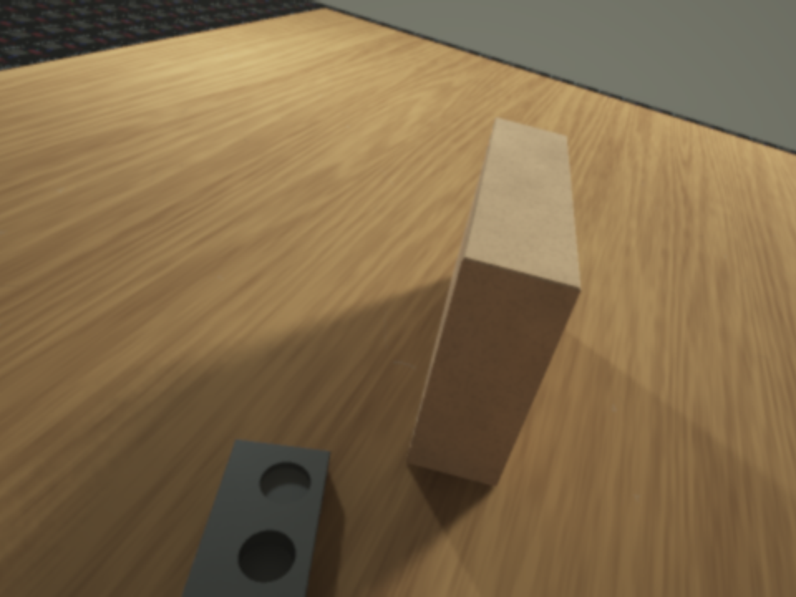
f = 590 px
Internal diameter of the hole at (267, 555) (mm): 19
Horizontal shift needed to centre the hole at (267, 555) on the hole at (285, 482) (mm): 29
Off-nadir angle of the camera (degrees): 54
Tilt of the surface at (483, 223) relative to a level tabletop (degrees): 1
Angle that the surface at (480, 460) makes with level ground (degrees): 90
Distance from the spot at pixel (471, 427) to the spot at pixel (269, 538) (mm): 85
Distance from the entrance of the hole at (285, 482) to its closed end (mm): 4
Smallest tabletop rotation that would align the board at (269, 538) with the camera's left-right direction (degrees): 87
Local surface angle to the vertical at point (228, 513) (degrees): 90
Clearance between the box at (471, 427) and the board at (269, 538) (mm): 33
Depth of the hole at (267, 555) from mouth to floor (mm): 9
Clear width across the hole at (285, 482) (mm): 19
